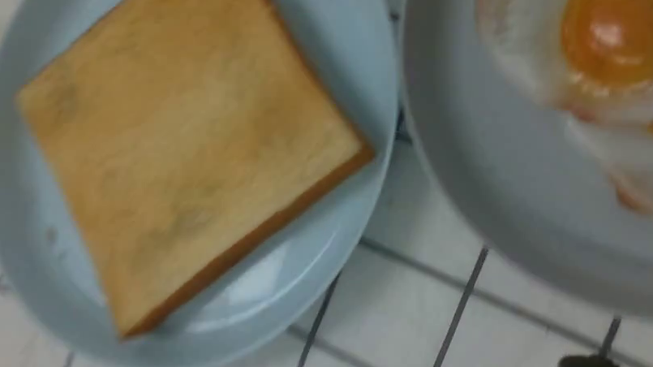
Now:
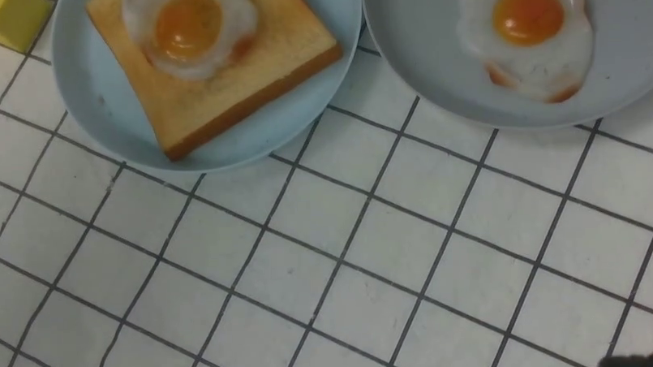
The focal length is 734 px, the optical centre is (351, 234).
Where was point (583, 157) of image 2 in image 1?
out of view
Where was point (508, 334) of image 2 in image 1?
out of view
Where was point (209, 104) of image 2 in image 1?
[179, 255]
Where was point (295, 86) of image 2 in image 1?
[307, 211]
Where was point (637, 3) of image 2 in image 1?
out of view
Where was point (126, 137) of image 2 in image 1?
[83, 291]
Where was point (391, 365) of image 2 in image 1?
out of view
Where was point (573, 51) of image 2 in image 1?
out of view
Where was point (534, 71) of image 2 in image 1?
out of view
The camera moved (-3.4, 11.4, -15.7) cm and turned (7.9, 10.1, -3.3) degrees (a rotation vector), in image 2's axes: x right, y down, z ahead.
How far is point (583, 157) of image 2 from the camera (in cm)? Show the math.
Same point in image 1: out of view, so can't triangulate
Depth ≈ 39.4 cm
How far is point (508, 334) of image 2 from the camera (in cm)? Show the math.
Same point in image 1: out of view, so can't triangulate
Depth ≈ 37.6 cm
